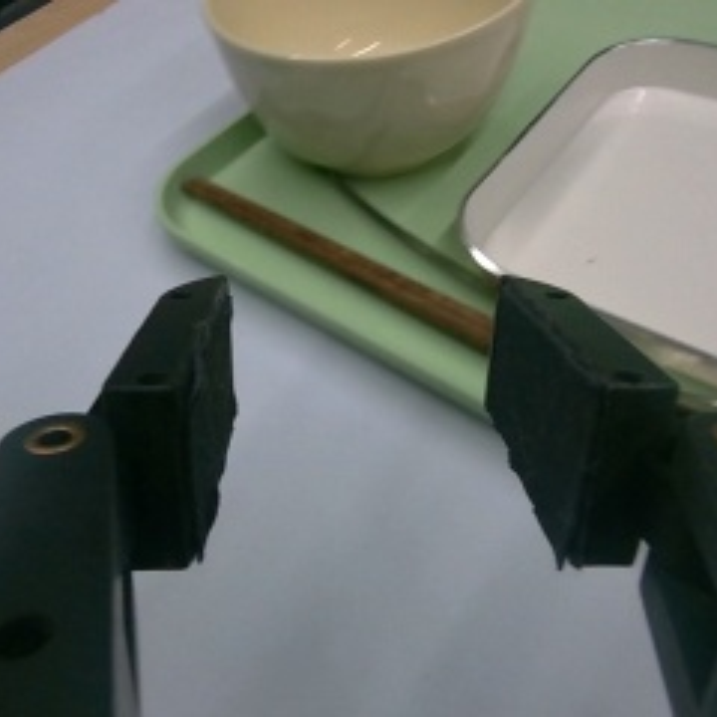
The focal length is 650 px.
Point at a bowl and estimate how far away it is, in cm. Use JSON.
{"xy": [368, 76], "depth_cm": 20.1}
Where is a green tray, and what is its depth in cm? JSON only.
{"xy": [389, 216], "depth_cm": 25.0}
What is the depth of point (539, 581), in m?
0.16
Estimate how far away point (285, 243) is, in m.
0.24
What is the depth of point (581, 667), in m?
0.15
